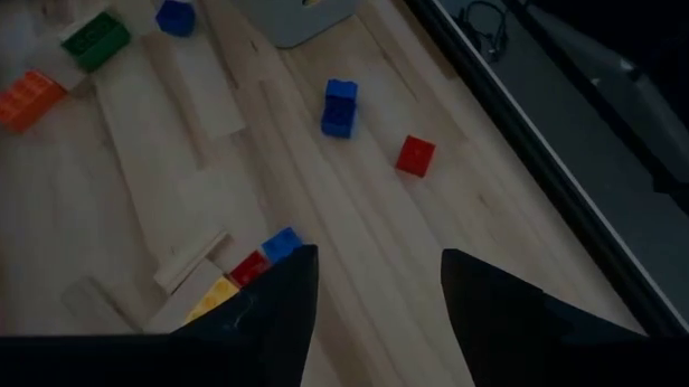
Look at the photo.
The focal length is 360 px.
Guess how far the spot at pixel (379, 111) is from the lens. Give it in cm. 41.3
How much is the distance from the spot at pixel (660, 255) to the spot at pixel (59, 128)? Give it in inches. 64.3
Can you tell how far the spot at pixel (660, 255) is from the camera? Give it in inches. 47.6
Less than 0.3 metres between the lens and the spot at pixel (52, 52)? No
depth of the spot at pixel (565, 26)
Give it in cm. 156.6
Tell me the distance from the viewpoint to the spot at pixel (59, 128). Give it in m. 0.397
